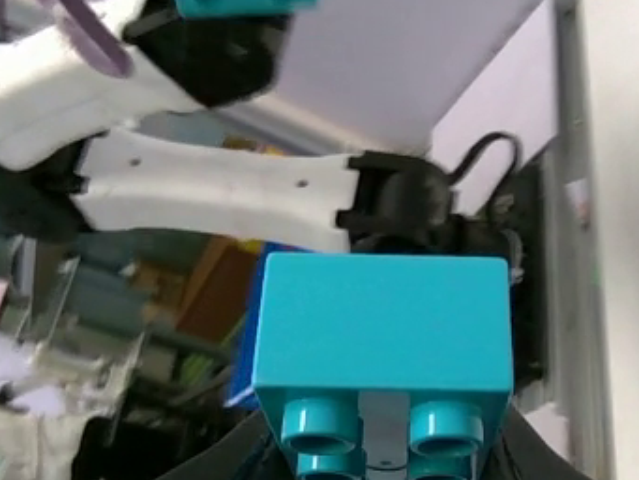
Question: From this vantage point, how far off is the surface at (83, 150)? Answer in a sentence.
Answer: From the viewpoint of this photo, the surface at (83, 150) is 53.9 centimeters away.

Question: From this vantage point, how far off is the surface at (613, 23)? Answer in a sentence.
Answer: From the viewpoint of this photo, the surface at (613, 23) is 58.8 centimeters away.

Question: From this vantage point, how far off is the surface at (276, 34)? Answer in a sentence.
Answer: From the viewpoint of this photo, the surface at (276, 34) is 36.1 centimeters away.

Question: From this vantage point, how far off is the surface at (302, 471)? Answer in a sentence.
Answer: From the viewpoint of this photo, the surface at (302, 471) is 10.5 centimeters away.

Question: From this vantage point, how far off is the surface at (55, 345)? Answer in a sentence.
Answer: From the viewpoint of this photo, the surface at (55, 345) is 330.7 centimeters away.

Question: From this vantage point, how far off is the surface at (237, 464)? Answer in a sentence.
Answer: From the viewpoint of this photo, the surface at (237, 464) is 9.8 centimeters away.

